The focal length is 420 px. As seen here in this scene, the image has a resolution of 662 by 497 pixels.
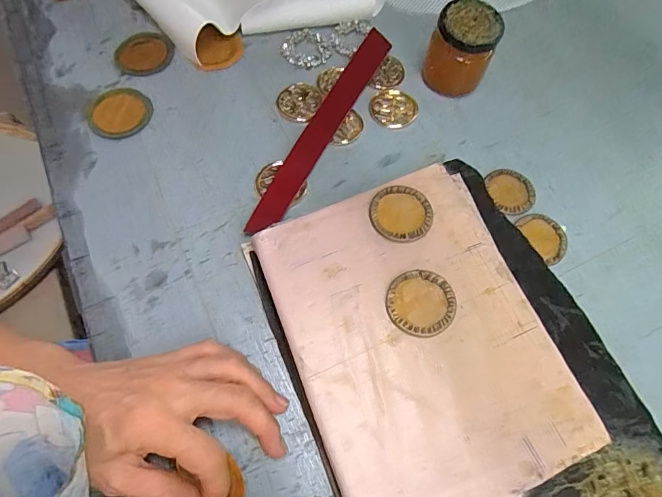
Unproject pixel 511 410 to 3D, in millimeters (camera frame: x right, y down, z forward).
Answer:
(115, 103, 267)

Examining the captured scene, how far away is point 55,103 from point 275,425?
37.4 centimetres

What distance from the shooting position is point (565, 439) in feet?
0.86

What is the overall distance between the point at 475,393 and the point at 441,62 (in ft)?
0.97

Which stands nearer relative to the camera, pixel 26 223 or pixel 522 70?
pixel 522 70

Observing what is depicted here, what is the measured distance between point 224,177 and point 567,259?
30.8 cm

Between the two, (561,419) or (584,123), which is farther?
(584,123)

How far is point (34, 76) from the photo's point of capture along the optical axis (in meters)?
0.42

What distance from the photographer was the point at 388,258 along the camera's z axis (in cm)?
30.7

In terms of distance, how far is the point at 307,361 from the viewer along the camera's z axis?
0.28 meters

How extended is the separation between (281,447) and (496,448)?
13.7 cm

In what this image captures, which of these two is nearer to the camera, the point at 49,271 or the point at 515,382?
the point at 515,382

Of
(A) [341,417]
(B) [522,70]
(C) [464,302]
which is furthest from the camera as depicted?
(B) [522,70]

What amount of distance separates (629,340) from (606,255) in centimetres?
7.3

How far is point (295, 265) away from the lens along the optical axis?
0.30m

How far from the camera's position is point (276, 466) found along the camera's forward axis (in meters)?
0.29

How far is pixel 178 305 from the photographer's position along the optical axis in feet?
1.09

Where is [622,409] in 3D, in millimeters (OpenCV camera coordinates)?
(189, 104, 271)

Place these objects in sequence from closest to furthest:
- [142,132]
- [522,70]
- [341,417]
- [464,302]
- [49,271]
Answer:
[341,417], [464,302], [142,132], [522,70], [49,271]

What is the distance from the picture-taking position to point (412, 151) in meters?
0.40

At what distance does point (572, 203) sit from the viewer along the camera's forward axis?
0.38 meters

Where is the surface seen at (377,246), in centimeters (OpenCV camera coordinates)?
(3.4, -0.2, 31.1)

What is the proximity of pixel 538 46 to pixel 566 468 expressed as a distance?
42.5 centimetres
